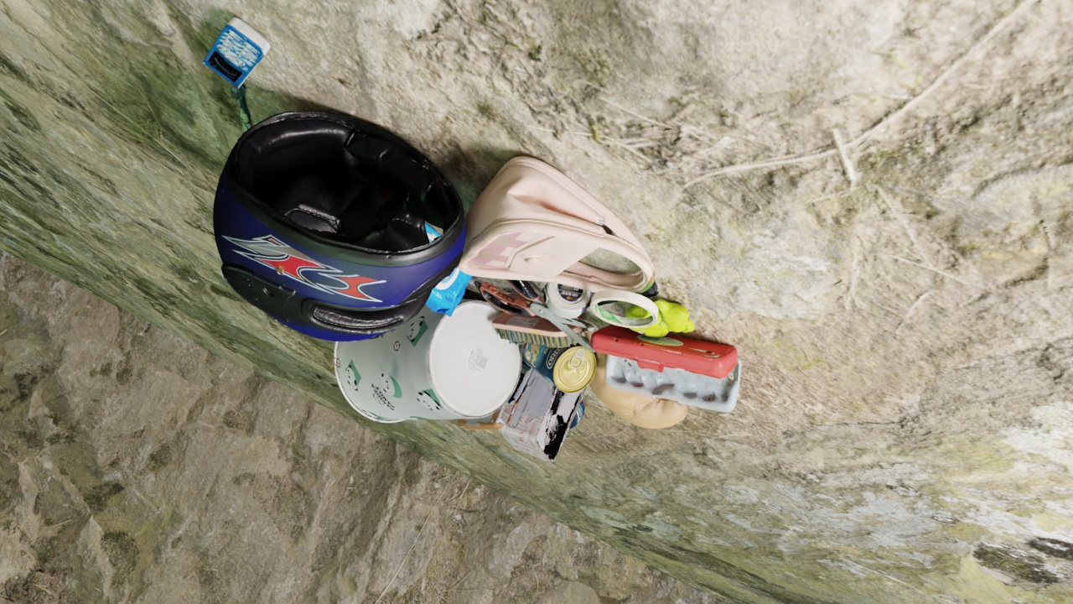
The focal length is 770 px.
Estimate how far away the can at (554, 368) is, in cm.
119.9
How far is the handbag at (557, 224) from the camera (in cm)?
91.6
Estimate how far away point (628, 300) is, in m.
0.967
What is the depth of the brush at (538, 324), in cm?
116.1
